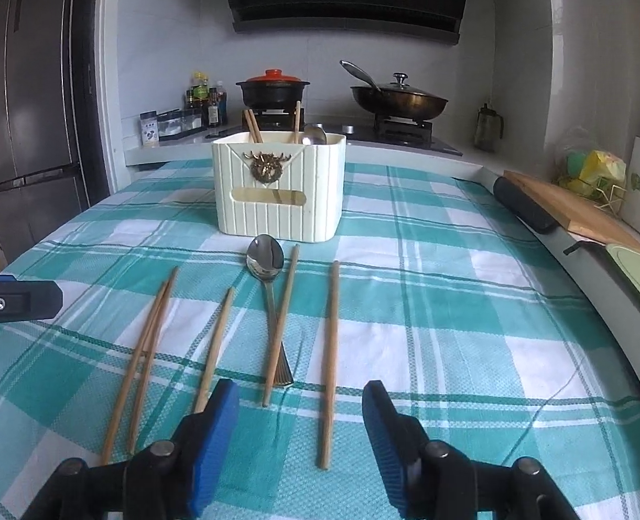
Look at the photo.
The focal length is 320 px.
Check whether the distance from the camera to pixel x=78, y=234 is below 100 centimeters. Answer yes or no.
Yes.

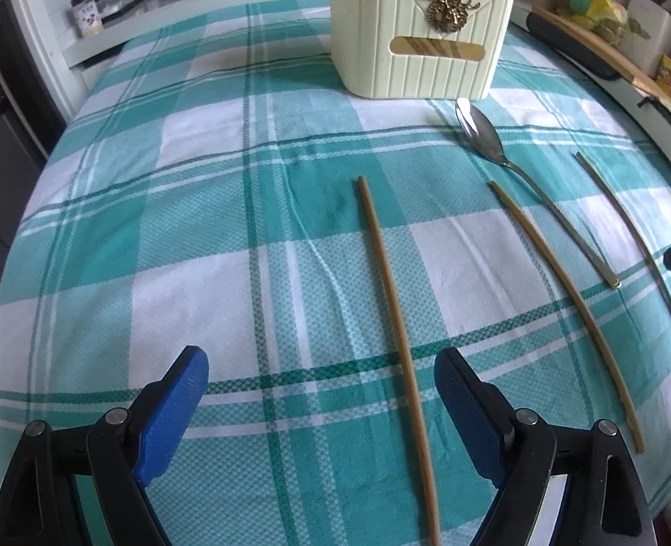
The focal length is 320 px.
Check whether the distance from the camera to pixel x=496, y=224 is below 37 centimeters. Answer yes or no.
Yes.

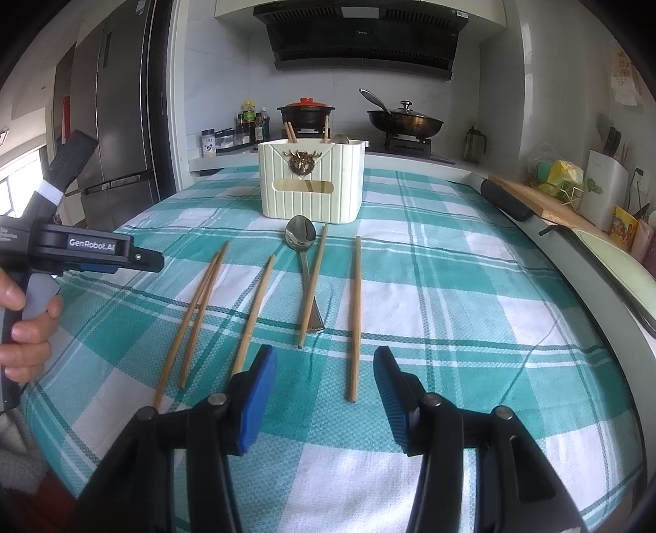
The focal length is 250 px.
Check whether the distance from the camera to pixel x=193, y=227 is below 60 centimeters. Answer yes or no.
Yes.

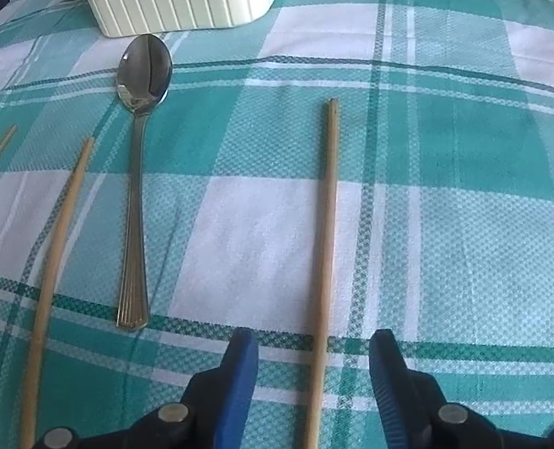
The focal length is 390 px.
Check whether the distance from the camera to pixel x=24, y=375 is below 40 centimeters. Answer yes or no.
Yes.

